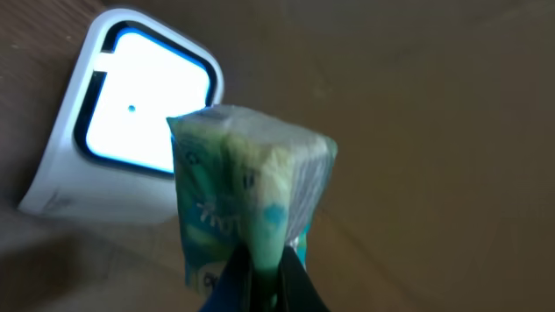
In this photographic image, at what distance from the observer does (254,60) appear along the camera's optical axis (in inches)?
10.27

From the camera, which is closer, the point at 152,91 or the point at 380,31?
the point at 152,91

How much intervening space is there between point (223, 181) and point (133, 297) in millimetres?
174

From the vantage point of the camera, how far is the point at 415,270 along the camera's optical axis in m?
0.483

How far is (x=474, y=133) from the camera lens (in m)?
0.249

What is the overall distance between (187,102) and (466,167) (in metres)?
0.270

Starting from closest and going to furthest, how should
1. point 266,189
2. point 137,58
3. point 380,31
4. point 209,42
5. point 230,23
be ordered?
point 266,189, point 137,58, point 380,31, point 230,23, point 209,42

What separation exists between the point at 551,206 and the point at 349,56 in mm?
263

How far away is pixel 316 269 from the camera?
0.355 meters

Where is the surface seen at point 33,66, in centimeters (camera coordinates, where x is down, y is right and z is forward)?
(-6.2, -16.7, 19.0)

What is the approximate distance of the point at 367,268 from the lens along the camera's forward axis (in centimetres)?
43.9

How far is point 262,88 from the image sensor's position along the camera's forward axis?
286 millimetres

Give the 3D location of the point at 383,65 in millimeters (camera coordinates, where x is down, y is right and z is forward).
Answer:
(-72, 84, 225)

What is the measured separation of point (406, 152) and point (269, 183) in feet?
0.839

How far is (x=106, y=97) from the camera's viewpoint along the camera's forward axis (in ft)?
0.500

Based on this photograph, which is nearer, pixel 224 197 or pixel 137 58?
pixel 224 197

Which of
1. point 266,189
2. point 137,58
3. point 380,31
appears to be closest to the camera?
point 266,189

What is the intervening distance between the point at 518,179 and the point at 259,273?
307mm

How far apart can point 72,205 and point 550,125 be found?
0.358m

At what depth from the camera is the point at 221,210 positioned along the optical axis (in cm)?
9.3

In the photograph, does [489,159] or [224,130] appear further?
[489,159]

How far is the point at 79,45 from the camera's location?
21.3 cm

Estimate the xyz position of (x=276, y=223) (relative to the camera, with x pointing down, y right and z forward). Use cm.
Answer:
(1.8, 0.0, 7.8)
